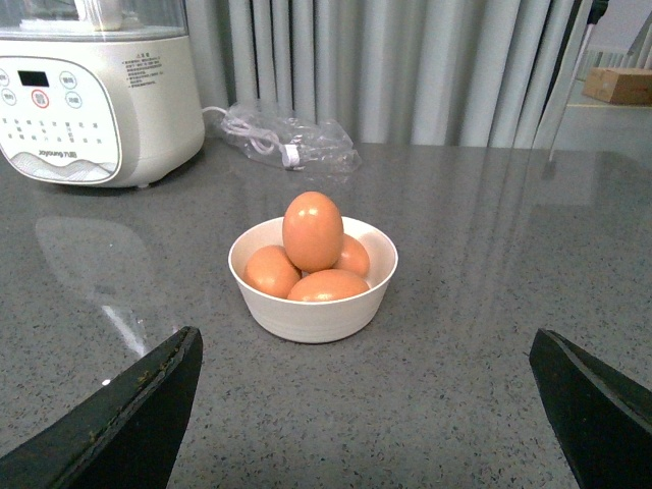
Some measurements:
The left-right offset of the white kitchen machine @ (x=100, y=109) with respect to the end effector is 24 centimeters left.
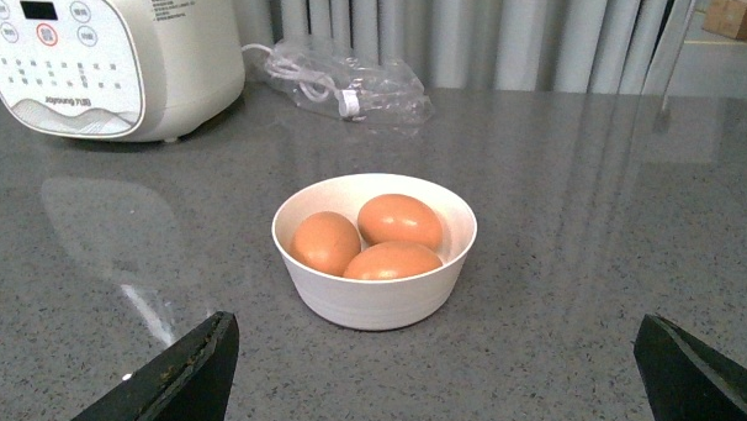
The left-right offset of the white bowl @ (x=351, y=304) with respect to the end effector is 3 centimeters left.
